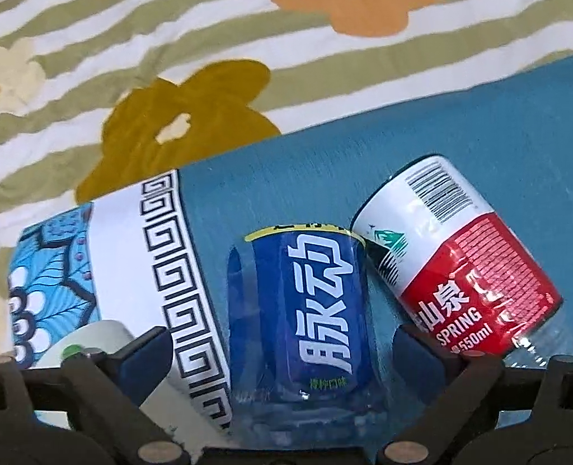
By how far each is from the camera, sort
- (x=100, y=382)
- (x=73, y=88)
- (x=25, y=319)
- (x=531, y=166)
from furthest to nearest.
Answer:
(x=73, y=88)
(x=531, y=166)
(x=25, y=319)
(x=100, y=382)

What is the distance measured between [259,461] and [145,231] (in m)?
0.194

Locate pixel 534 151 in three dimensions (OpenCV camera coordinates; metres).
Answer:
(0.165, -0.055, 0.240)

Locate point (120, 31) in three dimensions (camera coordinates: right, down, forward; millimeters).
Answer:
(-278, -340, 604)

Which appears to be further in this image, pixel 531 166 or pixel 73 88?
pixel 73 88

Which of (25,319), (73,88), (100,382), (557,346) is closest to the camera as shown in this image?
(100,382)

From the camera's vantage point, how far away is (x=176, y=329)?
0.688 ft

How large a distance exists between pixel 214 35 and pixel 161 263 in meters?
0.462

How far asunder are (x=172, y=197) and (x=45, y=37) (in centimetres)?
64.4

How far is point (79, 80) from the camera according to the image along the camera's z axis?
22.66 inches

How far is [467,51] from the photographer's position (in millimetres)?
521

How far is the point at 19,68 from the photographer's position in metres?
0.607

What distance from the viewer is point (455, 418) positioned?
6.9 centimetres

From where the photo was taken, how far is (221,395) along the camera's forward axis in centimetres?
19.4

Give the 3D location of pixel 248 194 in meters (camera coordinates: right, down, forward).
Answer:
(-0.022, -0.022, 0.240)

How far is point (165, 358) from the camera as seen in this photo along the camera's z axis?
0.137 metres

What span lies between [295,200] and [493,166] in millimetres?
128

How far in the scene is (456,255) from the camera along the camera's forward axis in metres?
0.155

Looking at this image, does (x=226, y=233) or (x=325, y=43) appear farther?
(x=325, y=43)

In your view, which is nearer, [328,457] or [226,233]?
[328,457]

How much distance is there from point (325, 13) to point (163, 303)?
21.00 inches

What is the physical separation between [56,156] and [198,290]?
417mm

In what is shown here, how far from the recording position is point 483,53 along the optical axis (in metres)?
0.515
